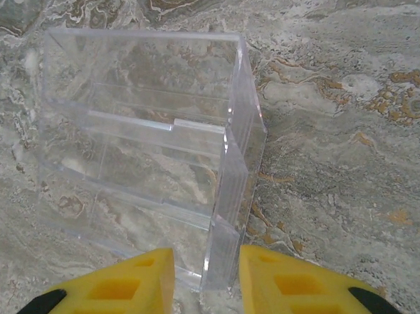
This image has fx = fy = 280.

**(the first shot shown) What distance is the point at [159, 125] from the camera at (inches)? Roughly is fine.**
7

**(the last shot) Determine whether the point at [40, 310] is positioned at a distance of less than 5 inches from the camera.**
yes

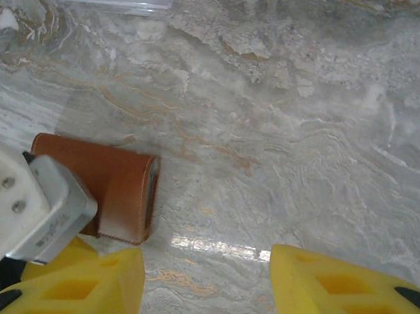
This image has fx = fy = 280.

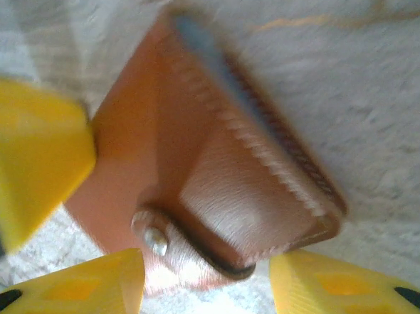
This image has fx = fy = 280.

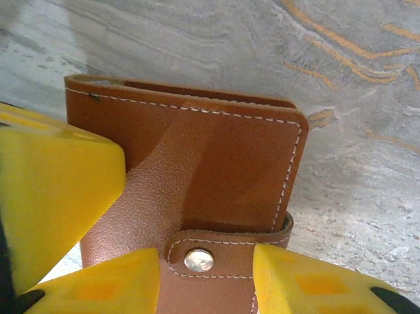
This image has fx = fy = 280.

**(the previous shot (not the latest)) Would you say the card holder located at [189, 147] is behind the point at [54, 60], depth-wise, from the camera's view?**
no

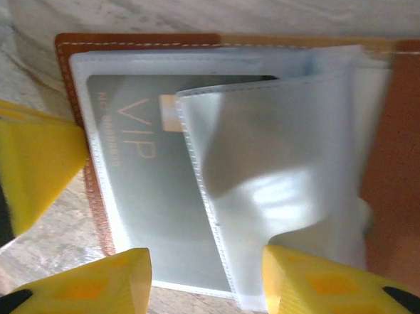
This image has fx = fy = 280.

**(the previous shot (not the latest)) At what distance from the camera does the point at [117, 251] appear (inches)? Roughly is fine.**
4

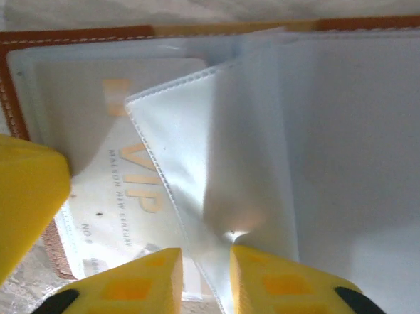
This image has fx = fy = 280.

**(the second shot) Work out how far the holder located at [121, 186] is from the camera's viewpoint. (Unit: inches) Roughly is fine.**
8

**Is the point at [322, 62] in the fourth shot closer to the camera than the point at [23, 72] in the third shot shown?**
yes

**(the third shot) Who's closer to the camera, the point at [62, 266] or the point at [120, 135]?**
point at [120, 135]

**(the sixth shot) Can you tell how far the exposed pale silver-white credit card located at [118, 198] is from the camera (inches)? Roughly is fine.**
4

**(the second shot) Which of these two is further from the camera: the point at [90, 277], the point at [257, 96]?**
point at [257, 96]

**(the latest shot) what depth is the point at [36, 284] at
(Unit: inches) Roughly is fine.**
6

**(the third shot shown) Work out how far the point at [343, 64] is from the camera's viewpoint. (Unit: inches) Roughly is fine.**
3

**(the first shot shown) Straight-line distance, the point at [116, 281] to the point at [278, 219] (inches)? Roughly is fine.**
4

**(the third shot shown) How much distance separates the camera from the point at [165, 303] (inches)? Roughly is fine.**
6

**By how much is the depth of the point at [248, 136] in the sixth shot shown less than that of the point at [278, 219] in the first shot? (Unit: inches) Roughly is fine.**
3

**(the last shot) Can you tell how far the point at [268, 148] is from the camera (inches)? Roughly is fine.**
3

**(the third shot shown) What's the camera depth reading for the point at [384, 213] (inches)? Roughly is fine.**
3

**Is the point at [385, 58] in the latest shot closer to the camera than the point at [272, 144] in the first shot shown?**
yes

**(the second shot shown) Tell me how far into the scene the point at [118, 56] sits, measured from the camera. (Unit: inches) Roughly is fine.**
9

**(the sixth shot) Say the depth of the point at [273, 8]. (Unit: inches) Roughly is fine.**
3

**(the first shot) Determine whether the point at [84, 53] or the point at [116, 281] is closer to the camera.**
point at [116, 281]

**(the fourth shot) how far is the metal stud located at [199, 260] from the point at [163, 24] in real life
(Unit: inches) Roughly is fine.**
3

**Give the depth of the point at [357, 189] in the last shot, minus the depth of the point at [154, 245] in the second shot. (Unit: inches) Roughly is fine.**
-6

